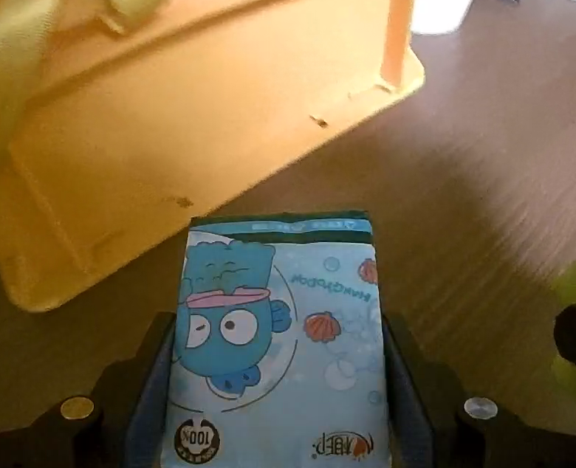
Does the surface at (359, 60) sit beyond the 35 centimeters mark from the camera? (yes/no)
No
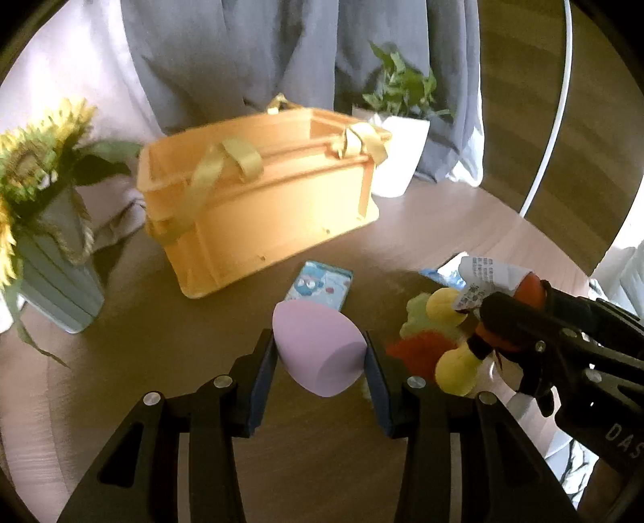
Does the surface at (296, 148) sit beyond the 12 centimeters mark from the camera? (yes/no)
Yes
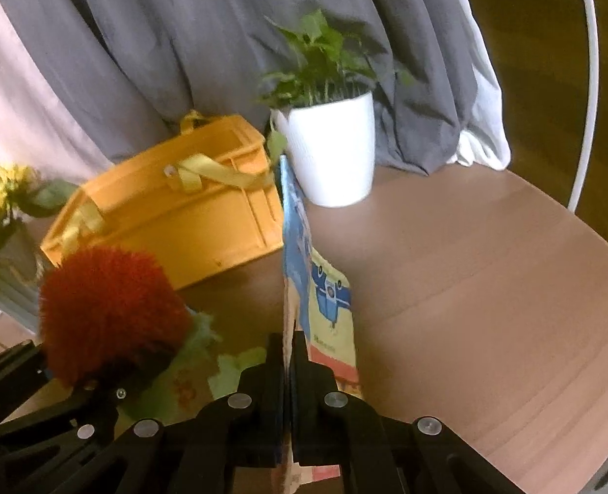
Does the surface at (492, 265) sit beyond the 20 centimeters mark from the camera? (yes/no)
Yes
